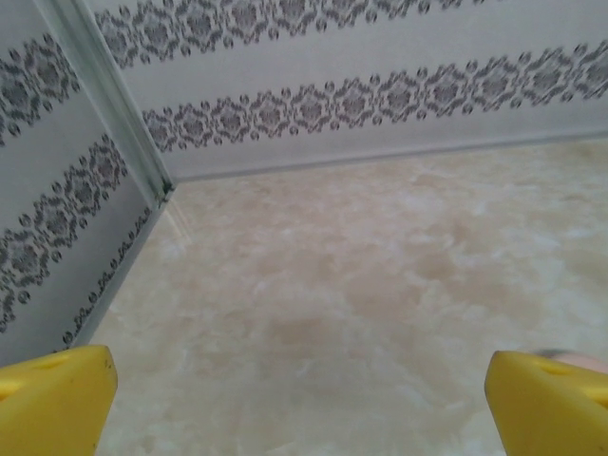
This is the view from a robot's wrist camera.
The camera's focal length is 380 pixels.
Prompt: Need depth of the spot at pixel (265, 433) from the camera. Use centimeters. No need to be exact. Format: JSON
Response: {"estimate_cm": 28}

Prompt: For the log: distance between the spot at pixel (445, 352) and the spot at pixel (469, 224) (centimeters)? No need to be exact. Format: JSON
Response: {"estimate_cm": 16}

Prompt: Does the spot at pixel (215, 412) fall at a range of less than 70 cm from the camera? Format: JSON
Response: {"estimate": true}

